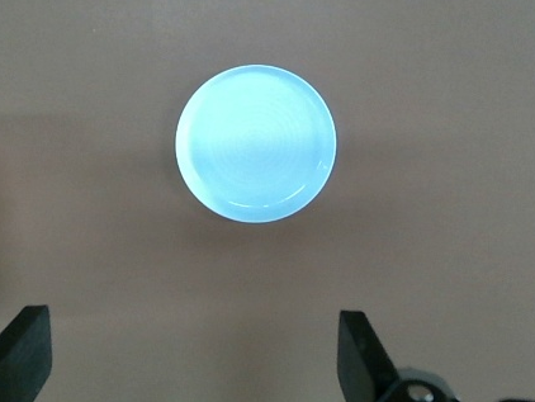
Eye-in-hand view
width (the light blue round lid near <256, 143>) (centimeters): 18.4
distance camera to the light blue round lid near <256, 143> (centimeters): 58.1
